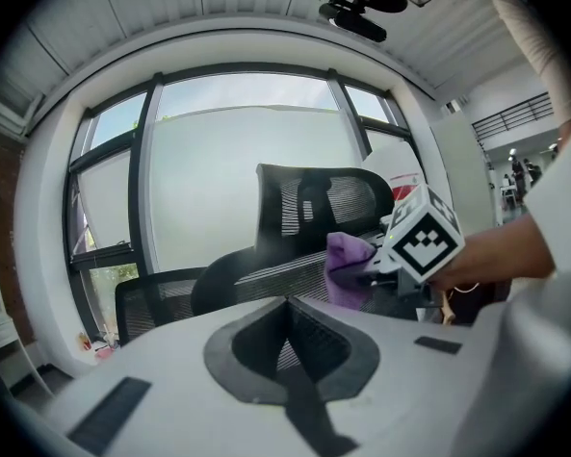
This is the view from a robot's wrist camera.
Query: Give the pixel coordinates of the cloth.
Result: (x=341, y=250)
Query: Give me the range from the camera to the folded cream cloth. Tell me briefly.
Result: I can't spot any folded cream cloth.
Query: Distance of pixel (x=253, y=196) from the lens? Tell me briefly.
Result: The range from the camera to pixel (x=253, y=196) is 0.906 metres.
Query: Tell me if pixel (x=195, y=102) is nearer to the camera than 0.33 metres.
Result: no
